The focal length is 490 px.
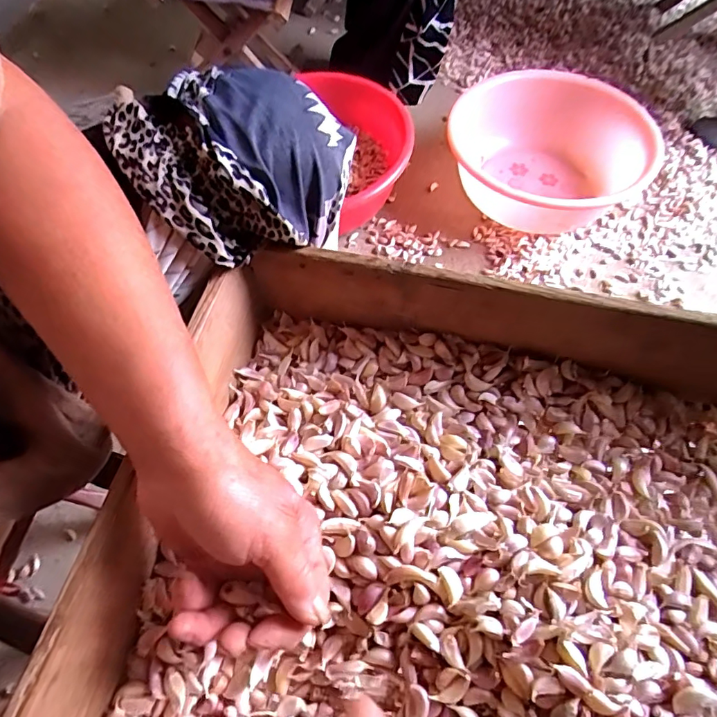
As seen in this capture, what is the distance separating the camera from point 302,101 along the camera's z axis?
344 millimetres

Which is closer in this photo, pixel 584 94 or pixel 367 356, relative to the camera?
pixel 367 356

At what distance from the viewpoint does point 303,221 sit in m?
0.367

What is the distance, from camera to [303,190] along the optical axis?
0.358 metres

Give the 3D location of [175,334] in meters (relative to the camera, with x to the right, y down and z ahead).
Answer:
(-0.102, -0.013, 0.275)

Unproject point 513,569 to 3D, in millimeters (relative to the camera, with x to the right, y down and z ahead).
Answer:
(98, 133, 309)

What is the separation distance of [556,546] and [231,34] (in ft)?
3.774

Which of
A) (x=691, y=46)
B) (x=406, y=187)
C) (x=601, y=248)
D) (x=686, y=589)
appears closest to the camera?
(x=686, y=589)

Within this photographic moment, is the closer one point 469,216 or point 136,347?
point 136,347

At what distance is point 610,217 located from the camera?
0.918 m

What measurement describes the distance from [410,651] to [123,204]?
1.076 feet

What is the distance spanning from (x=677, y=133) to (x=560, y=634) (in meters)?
1.083

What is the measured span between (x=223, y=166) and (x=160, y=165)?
0.135ft

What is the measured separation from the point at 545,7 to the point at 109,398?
1.476 m

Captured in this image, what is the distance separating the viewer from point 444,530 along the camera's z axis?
1.071ft

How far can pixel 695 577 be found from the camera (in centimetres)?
32.7

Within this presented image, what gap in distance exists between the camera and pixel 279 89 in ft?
1.099

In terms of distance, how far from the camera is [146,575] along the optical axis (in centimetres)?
32.0

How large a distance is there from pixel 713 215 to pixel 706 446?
2.406ft

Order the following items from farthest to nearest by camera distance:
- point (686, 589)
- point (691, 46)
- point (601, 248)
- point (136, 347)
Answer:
1. point (691, 46)
2. point (601, 248)
3. point (686, 589)
4. point (136, 347)

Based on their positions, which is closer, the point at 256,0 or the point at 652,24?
the point at 256,0

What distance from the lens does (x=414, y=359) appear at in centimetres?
39.7

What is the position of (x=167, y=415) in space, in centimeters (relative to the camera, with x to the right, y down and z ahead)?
(-9.8, 2.9, 25.2)
